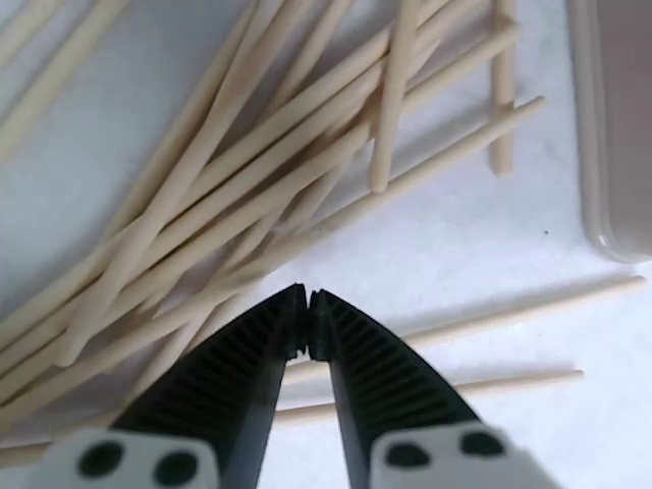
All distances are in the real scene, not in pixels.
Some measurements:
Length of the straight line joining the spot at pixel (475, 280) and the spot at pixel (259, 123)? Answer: approximately 0.09 m
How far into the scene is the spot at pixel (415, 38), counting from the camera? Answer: approximately 0.13 m
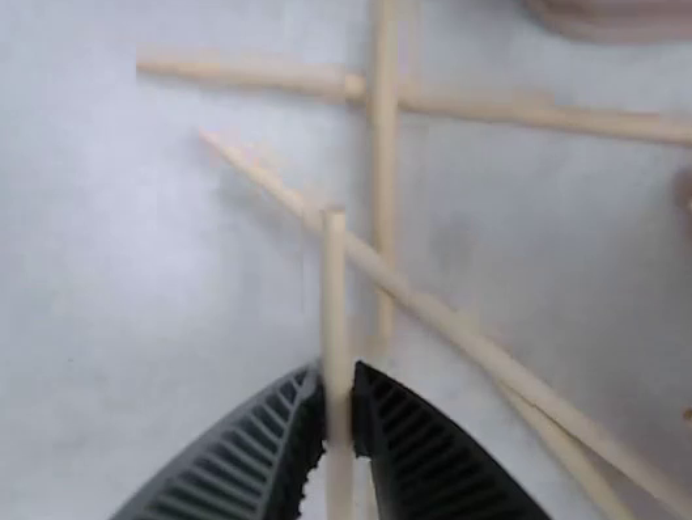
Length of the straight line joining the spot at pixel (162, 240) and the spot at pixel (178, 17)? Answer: approximately 0.06 m
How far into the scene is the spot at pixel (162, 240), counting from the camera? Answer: approximately 0.16 m
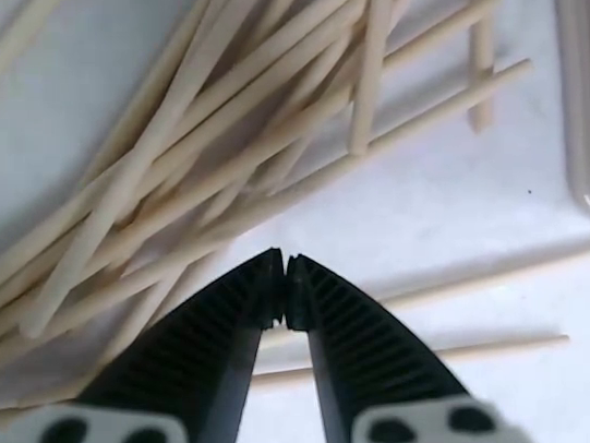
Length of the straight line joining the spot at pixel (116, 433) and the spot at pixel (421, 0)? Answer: approximately 0.13 m
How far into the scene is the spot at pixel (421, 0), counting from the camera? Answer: approximately 0.14 m
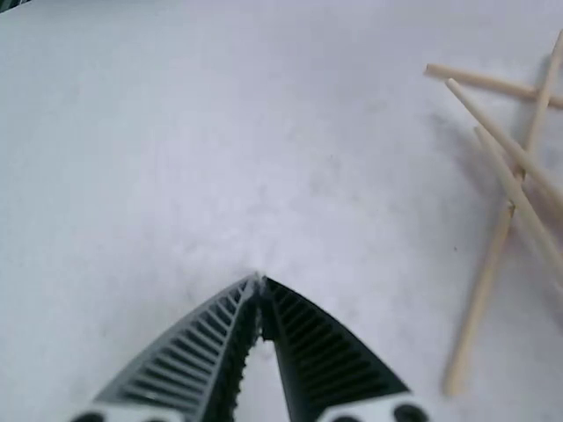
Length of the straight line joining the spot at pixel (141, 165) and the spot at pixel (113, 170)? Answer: approximately 0.02 m
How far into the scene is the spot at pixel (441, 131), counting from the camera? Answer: approximately 0.21 m
